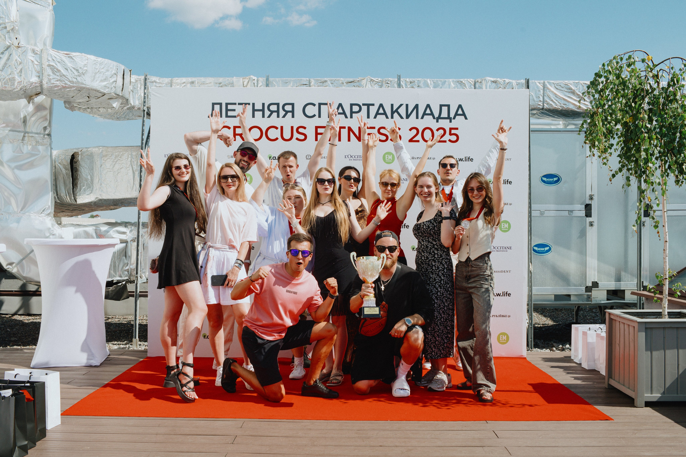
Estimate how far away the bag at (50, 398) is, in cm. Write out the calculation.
Endpoints: (46, 369), (47, 429)
Physical size ≈ 36.1 cm
Size in the image = √((47 − 46)² + (429 − 369)²) = 60 px
Focal length ≈ 530 px
Distance from the camera = focal length × physical size ÷ size in the image = 530 × 36.1 ÷ 60 = 318.9 cm
